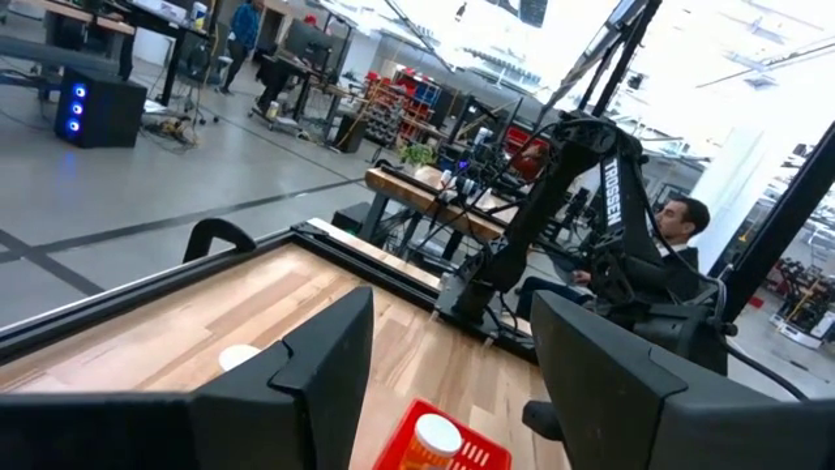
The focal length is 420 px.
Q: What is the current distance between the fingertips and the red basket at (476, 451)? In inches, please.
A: 15.0 inches
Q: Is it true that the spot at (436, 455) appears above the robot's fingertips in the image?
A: no
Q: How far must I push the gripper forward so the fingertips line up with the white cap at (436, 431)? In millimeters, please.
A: 214 millimeters
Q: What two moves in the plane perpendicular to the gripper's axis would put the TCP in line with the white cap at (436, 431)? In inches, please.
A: right by 0.2 inches; down by 9.9 inches
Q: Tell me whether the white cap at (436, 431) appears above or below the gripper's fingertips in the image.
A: below
